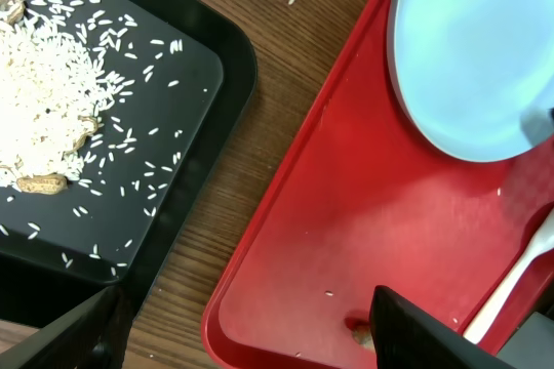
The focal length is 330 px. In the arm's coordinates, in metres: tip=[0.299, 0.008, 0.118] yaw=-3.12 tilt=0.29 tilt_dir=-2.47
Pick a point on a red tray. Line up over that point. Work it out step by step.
Red tray: pixel (384, 213)
Going straight down, the gripper lands at: (202, 182)
Gap right in the picture ~ 0.138 m
Gap up in the picture ~ -0.032 m
Picture right, in the arm's axes = (cos(yaw), sin(yaw)) = (cos(-3.12), sin(-3.12)) = (-1.000, -0.022)
Picture up, in the arm's axes = (-sin(yaw), cos(yaw)) = (0.022, -1.000)
Move = gap right * picture right + gap up * picture up = 0.138 * (-1.000, -0.022) + (-0.032) * (0.022, -1.000) = (-0.139, 0.029) m
New position = tip + move = (0.299, 0.008) + (-0.139, 0.029) = (0.160, 0.037) m
Length of the move = sqrt((-0.139)**2 + 0.029**2) = 0.142 m
Lined up before the move (within 0.02 m)? 0.142 >= 0.02, so no
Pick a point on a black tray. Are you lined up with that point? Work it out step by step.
Black tray: pixel (2, 278)
Going straight down, the gripper lands at: (202, 182)
Gap right in the picture ~ -0.117 m
Gap up in the picture ~ -0.046 m
Picture right, in the arm's axes = (cos(yaw), sin(yaw)) = (cos(-3.12), sin(-3.12)) = (-1.000, -0.022)
Picture up, in the arm's axes = (-sin(yaw), cos(yaw)) = (0.022, -1.000)
Move = gap right * picture right + gap up * picture up = -0.117 * (-1.000, -0.022) + (-0.046) * (0.022, -1.000) = (0.116, 0.049) m
New position = tip + move = (0.299, 0.008) + (0.116, 0.049) = (0.415, 0.057) m
Length of the move = sqrt(0.116**2 + 0.049**2) = 0.126 m
Lined up (within 0.02 m)? 0.126 >= 0.02, so no
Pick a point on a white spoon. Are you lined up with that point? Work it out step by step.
White spoon: pixel (552, 231)
Going straight down, the gripper lands at: (202, 182)
Gap right in the picture ~ 0.316 m
Gap up in the picture ~ -0.061 m
Picture right, in the arm's axes = (cos(yaw), sin(yaw)) = (cos(-3.12), sin(-3.12)) = (-1.000, -0.022)
Picture up, in the arm's axes = (-sin(yaw), cos(yaw)) = (0.022, -1.000)
Move = gap right * picture right + gap up * picture up = 0.316 * (-1.000, -0.022) + (-0.061) * (0.022, -1.000) = (-0.317, 0.054) m
New position = tip + move = (0.299, 0.008) + (-0.317, 0.054) = (-0.018, 0.062) m
Length of the move = sqrt((-0.317)**2 + 0.054**2) = 0.322 m
Lined up (within 0.02 m)? 0.322 >= 0.02, so no
